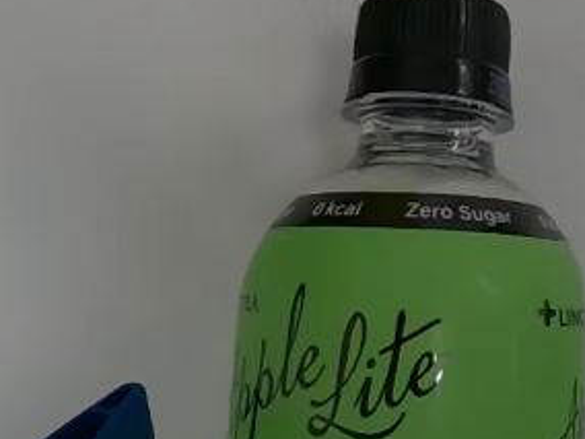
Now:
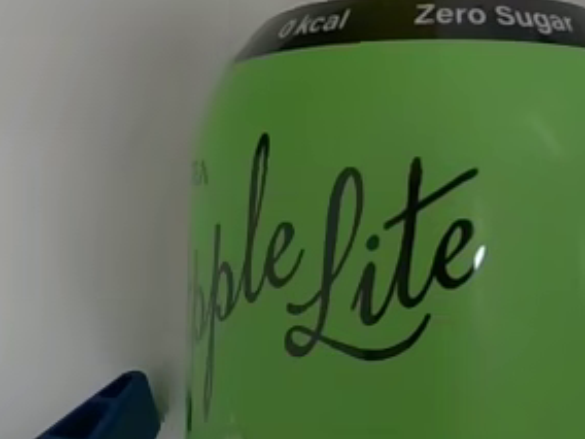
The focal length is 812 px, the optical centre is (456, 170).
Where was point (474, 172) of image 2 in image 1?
[439, 320]
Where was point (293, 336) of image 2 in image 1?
[314, 422]
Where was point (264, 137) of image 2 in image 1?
[302, 285]
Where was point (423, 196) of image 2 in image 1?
[405, 335]
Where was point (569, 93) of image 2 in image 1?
[504, 268]
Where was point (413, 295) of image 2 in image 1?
[395, 399]
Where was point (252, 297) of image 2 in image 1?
[286, 394]
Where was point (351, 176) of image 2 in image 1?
[359, 318]
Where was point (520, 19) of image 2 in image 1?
[475, 215]
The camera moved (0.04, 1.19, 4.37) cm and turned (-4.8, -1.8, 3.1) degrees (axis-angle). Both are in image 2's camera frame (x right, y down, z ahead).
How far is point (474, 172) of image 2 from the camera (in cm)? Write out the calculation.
In image 1: (439, 320)
Lens distortion: small
With the camera's turn undone = (439, 320) rotated by (4.8, 1.8, -3.1) degrees = (471, 251)
Shift in y = 251 − 172 = 79 px
Pixels from centre = 251 − 170 = 81 px
Depth = (focal length × move down − pixels from centre × move ahead) ÷ shift = (812 × 1.19 − 81 × 4.37) ÷ 79 = (966.28 − 353.97) ÷ 79 = 612.31 ÷ 79 = 7.8 cm
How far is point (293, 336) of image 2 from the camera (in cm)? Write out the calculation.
In image 1: (314, 422)
Lens distortion: small
With the camera's turn undone = (314, 422) rotated by (4.8, 1.8, -3.1) degrees = (355, 355)
Shift in x = 355 − 293 = 62 px
Pixels from centre = 355 − 456 = -101 px
Depth = (focal length × move right − pixels from centre × move ahead) ÷ shift = (812 × 0.04 − (-101) × 4.37) ÷ 62 = (32.48 − (-441.37)) ÷ 62 = 473.85 ÷ 62 = 7.6 cm
